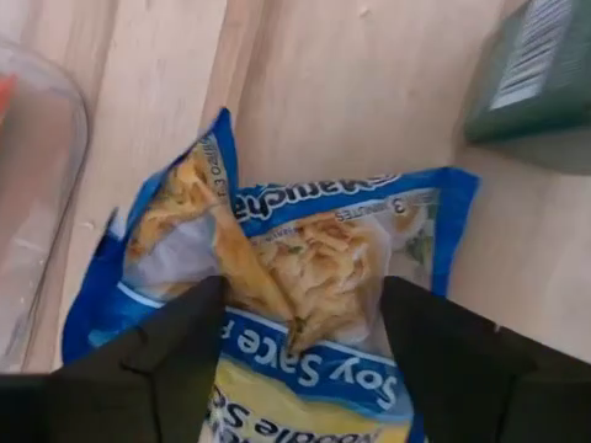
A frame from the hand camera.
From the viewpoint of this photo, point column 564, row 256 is 13.5 cm away.
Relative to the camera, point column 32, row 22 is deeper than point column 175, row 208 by 3.3 cm.
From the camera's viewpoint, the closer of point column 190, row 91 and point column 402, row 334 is point column 402, row 334.
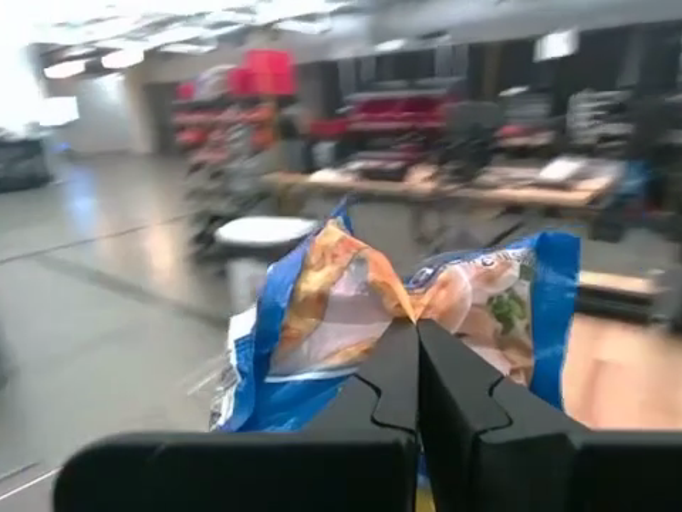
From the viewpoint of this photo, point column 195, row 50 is 491.5 cm away.
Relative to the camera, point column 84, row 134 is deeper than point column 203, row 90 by 193.1 cm.
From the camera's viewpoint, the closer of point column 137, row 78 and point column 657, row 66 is point column 657, row 66.
